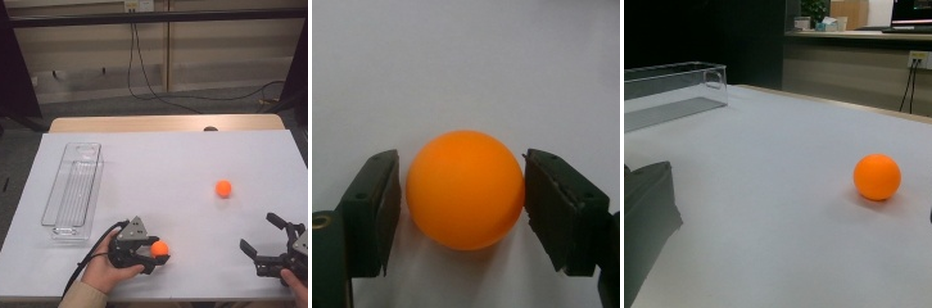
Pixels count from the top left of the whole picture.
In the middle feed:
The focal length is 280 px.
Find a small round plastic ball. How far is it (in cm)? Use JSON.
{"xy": [462, 190], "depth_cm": 7.5}
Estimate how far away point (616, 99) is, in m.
0.171
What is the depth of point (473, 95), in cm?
15.4
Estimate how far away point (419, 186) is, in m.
0.082
